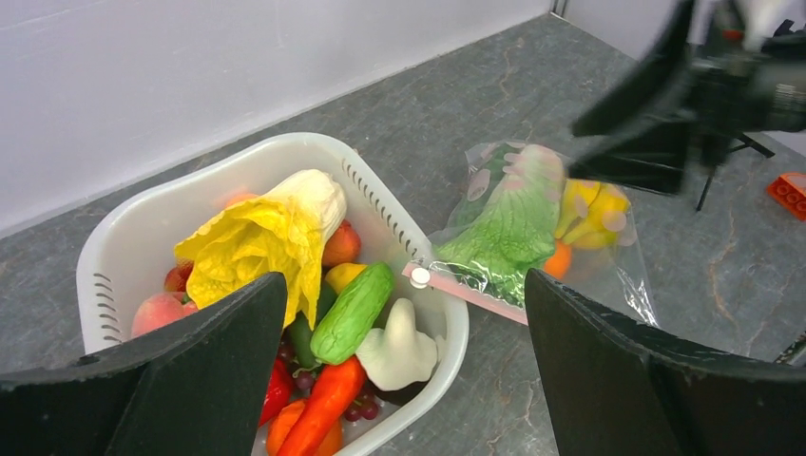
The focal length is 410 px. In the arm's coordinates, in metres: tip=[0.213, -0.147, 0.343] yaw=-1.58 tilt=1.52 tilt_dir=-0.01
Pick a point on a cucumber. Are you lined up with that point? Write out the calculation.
Cucumber: at (339, 332)
Spot straight below the gripper: (415, 407)
Gap right in the image ≈ -0.070 m
Gap up in the image ≈ 0.073 m
Image right, in the arm's axes = (cos(yaw), sin(yaw)) = (cos(-1.58), sin(-1.58)) = (-0.009, -1.000)
Image up, in the arm's axes = (-sin(yaw), cos(yaw)) = (1.000, -0.009)
Move = gap right × image right + gap up × image up = -0.070 × (-0.009, -1.000) + 0.073 × (1.000, -0.009) = (0.074, 0.069) m
Target = tip + move = (0.213, -0.147) + (0.074, 0.069) = (0.287, -0.078) m
Length of the move = √(0.074² + 0.069²) = 0.101 m
Lined up (within 0.02 m)? 0.101 ≥ 0.02, so no
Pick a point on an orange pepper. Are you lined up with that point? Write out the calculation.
Orange pepper: at (280, 427)
Spot straight below the gripper: (415, 407)
Gap right in the image ≈ -0.126 m
Gap up in the image ≈ 0.004 m
Image right, in the arm's axes = (cos(yaw), sin(yaw)) = (cos(-1.58), sin(-1.58)) = (-0.009, -1.000)
Image up, in the arm's axes = (-sin(yaw), cos(yaw)) = (1.000, -0.009)
Move = gap right × image right + gap up × image up = -0.126 × (-0.009, -1.000) + 0.004 × (1.000, -0.009) = (0.005, 0.126) m
Target = tip + move = (0.213, -0.147) + (0.005, 0.126) = (0.218, -0.021) m
Length of the move = √(0.005² + 0.126²) = 0.126 m
Lined up (within 0.02 m)? 0.126 ≥ 0.02, so no
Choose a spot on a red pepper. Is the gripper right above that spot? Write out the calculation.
Red pepper: at (342, 379)
Spot straight below the gripper: (415, 407)
Gap right in the image ≈ -0.069 m
Gap up in the image ≈ 0.040 m
Image right, in the arm's axes = (cos(yaw), sin(yaw)) = (cos(-1.58), sin(-1.58)) = (-0.009, -1.000)
Image up, in the arm's axes = (-sin(yaw), cos(yaw)) = (1.000, -0.009)
Move = gap right × image right + gap up × image up = -0.069 × (-0.009, -1.000) + 0.040 × (1.000, -0.009) = (0.041, 0.069) m
Target = tip + move = (0.213, -0.147) + (0.041, 0.069) = (0.254, -0.078) m
Length of the move = √(0.041² + 0.069²) = 0.080 m
Lined up (within 0.02 m)? 0.080 ≥ 0.02, so no
